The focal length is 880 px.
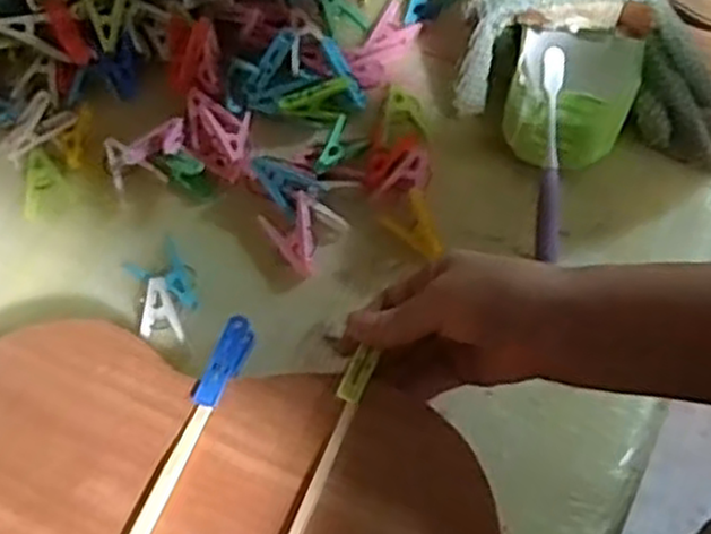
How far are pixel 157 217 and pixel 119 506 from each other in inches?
8.58

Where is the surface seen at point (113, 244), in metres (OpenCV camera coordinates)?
(-0.167, -0.015, 0.603)

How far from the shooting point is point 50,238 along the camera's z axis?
0.60 m

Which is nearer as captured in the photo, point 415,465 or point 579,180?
point 415,465

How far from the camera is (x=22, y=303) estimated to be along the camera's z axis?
577mm

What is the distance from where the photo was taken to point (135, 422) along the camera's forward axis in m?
0.48

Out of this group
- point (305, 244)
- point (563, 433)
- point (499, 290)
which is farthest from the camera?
point (305, 244)

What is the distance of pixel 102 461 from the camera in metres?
0.48

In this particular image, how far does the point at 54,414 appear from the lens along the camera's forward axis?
49.0 cm

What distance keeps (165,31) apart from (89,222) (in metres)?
0.17

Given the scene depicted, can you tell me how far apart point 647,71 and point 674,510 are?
924 mm

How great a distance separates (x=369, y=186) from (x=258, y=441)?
210 millimetres

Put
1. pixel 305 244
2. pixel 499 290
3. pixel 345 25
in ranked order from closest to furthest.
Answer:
pixel 499 290 → pixel 305 244 → pixel 345 25

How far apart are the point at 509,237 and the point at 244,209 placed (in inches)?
7.23

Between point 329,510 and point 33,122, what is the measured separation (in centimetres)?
35.1

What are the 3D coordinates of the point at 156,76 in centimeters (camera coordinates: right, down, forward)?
(-15.2, -14.5, 66.5)

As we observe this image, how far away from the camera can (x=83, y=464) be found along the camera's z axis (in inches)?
18.85

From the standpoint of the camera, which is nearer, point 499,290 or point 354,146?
point 499,290

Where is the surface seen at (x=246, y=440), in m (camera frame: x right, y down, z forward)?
(-0.059, 0.094, 0.475)

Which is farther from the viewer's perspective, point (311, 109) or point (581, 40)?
point (311, 109)

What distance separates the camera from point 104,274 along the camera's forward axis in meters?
0.59

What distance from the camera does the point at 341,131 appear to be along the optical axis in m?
0.63

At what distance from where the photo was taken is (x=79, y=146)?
2.081ft
